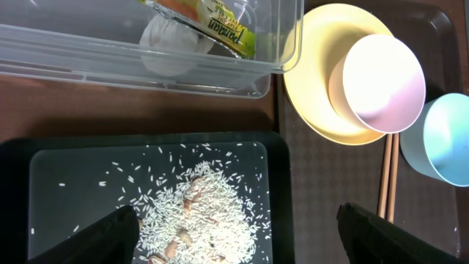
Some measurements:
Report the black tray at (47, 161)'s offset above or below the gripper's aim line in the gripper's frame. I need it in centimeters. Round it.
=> down: 6 centimeters
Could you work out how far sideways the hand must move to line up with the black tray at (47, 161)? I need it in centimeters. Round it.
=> left: 19 centimeters
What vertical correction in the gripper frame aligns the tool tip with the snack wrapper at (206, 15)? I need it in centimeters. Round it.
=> up: 7 centimeters
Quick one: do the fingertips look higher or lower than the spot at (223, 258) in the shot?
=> higher
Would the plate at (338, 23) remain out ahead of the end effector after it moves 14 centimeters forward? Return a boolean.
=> true
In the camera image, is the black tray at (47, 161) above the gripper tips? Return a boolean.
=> true
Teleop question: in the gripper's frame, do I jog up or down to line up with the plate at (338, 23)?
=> up
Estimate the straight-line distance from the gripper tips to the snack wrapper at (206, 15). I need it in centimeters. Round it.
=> about 24 centimeters
